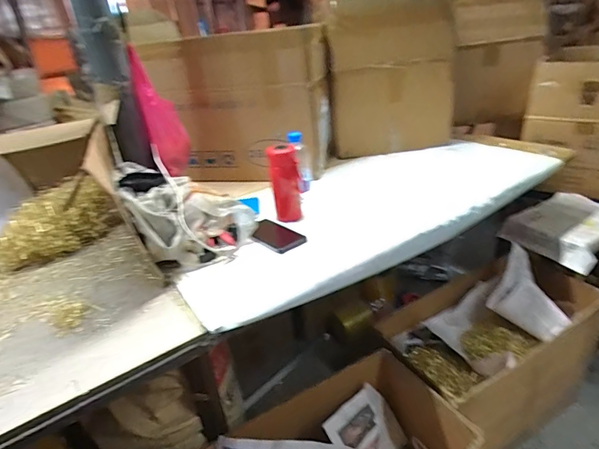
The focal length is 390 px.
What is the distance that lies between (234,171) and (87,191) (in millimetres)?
416

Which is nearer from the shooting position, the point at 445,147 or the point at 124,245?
the point at 124,245

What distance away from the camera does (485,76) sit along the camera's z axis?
1417 mm

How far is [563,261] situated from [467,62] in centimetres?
74.4

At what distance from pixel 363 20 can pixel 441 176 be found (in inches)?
21.00

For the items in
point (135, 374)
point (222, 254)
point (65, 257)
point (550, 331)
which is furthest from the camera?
point (550, 331)

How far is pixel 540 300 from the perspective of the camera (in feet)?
3.42

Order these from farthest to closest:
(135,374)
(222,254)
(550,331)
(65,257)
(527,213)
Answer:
(527,213) → (550,331) → (65,257) → (222,254) → (135,374)

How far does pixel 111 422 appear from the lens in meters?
0.76

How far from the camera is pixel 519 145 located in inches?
52.08

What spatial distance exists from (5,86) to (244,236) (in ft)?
5.59

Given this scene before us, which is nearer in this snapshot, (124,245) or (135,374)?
(135,374)

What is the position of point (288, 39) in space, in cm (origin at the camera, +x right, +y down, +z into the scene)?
(-2.8, -47.7, 100.0)

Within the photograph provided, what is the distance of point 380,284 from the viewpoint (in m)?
1.31

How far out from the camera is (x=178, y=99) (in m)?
1.13

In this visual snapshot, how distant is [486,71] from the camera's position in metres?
1.41

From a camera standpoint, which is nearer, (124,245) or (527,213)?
(124,245)

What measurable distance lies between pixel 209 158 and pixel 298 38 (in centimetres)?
43.5

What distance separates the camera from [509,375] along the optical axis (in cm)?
85.6

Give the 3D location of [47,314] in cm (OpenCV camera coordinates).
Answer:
(-44.6, 15.9, 68.7)

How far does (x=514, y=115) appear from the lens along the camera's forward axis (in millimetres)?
1484

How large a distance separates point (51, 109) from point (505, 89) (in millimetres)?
2082

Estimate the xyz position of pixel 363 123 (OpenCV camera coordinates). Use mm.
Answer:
(210, -331, 1269)
